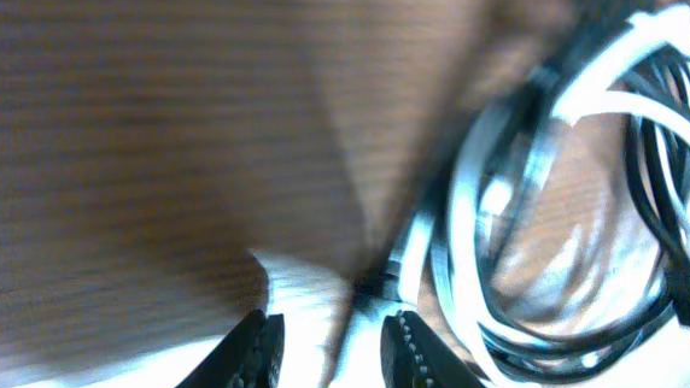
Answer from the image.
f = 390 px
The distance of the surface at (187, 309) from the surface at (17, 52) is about 0.06 meters.
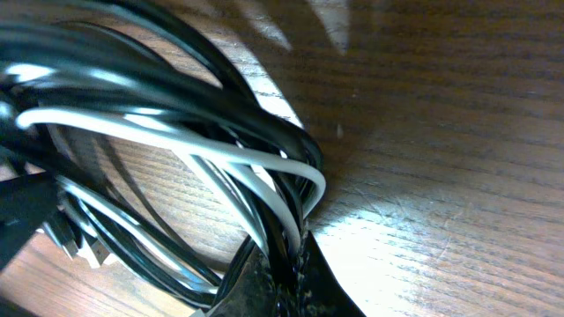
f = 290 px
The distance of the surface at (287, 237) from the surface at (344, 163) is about 0.03 meters.
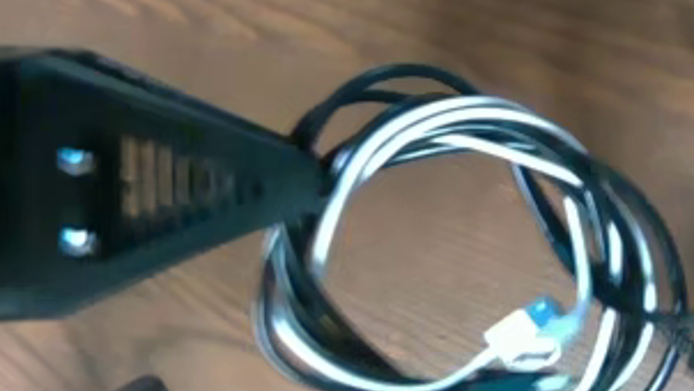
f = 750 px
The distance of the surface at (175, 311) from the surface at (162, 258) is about 0.29 meters.
